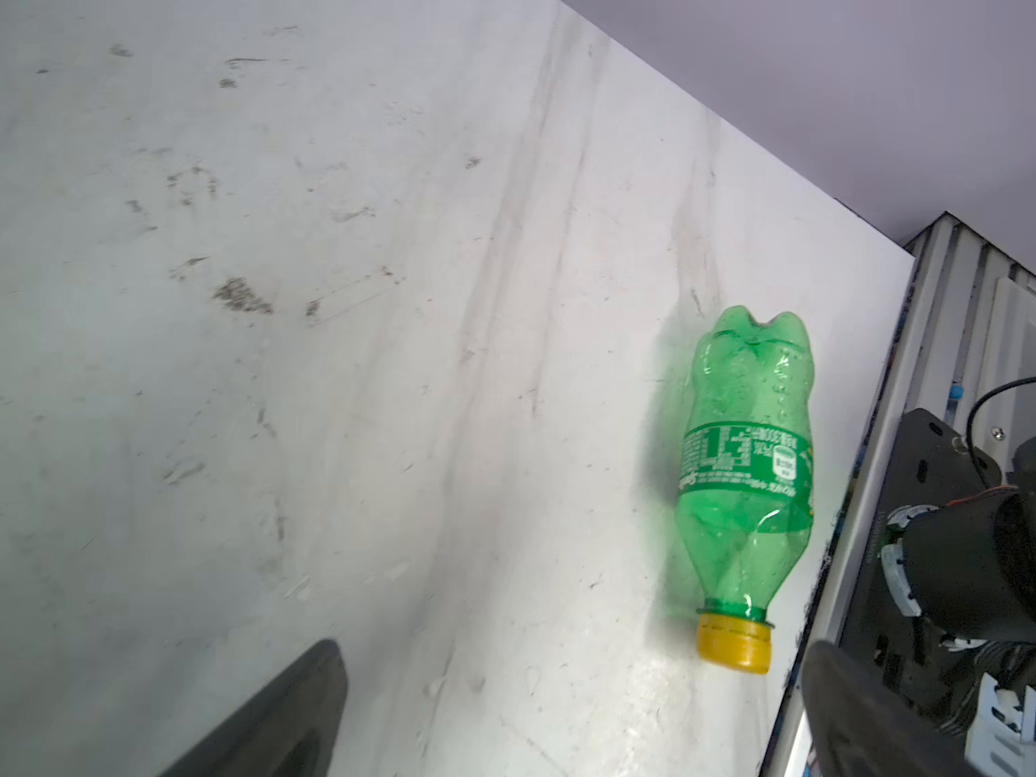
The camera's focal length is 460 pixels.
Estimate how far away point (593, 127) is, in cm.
34.2
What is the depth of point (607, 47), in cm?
38.3
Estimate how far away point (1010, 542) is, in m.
0.207
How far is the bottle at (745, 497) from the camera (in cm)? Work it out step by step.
Physical size ≈ 14.6 cm
Opposite edges: (729, 666), (762, 324)
Size in the image = √((762 - 729)² + (666 - 324)²) = 344 px
Depth = focal length · physical size / size in the image = 460 · 14.6 / 344 = 19.5 cm
